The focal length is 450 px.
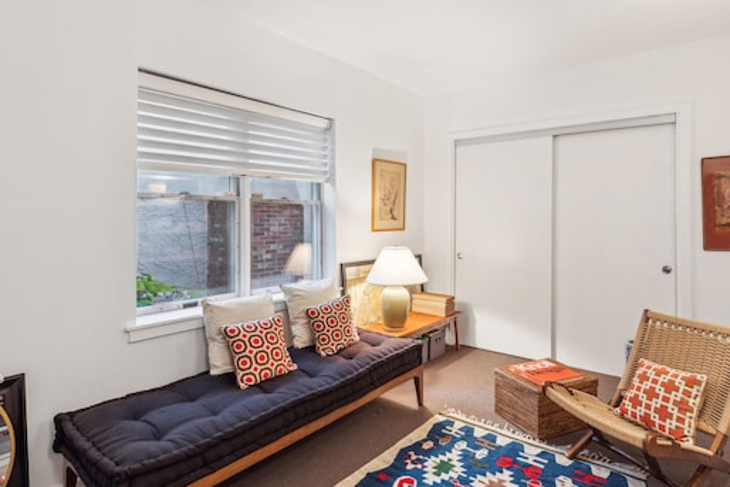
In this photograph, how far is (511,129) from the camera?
4015 millimetres

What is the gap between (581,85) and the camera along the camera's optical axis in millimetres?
3643

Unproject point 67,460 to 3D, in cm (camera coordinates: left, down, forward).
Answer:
(126, 92, 198)

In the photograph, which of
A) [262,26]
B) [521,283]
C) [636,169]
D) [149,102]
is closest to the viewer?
[149,102]

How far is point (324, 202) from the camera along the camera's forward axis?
143 inches

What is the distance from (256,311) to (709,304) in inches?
123

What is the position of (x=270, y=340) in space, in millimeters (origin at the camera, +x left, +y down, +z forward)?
(528, 538, 2563)

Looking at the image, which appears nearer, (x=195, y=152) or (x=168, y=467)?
(x=168, y=467)

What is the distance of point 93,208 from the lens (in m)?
2.21

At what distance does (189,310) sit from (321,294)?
860 millimetres

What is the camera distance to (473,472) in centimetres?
229

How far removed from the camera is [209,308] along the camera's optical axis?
2578 millimetres

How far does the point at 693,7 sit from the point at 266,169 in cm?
287

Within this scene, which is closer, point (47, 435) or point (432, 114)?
point (47, 435)

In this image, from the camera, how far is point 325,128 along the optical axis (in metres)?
3.55

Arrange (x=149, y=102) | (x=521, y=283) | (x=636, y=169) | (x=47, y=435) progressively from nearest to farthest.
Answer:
(x=47, y=435) < (x=149, y=102) < (x=636, y=169) < (x=521, y=283)

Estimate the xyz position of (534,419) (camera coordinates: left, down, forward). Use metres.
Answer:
(-0.98, 1.01, 2.61)

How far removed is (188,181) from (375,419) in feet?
6.14

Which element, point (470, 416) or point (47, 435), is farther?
point (470, 416)

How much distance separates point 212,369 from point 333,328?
77cm

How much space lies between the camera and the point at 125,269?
234 cm

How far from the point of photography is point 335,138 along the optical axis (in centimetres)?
357

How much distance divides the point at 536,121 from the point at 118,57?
126 inches
